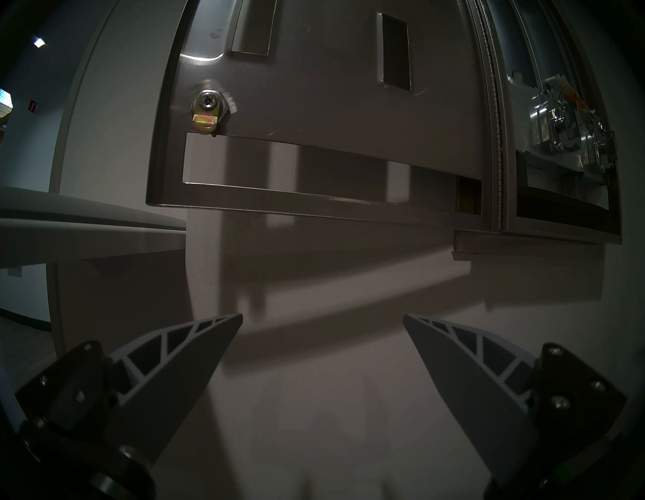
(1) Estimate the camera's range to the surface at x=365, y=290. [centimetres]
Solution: 25.6
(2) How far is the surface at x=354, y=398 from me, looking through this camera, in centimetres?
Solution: 25.8
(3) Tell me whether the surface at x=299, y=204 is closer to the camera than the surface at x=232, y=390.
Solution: yes
